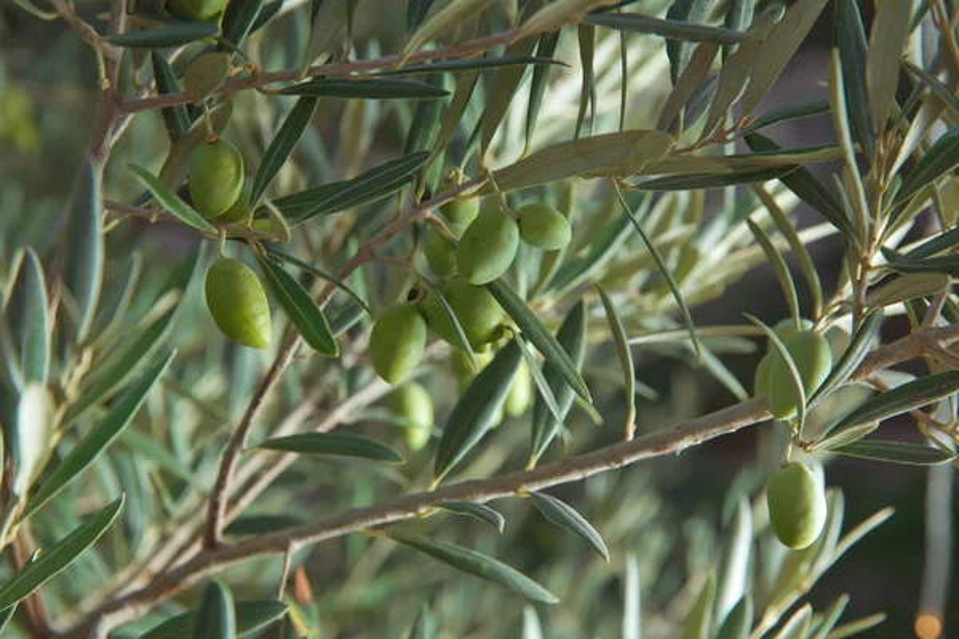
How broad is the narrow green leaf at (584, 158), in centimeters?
1
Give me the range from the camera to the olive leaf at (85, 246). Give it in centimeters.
34
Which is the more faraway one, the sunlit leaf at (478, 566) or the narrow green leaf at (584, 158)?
sunlit leaf
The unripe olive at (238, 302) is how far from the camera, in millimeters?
358
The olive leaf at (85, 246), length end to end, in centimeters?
4
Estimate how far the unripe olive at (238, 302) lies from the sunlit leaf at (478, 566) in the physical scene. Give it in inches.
5
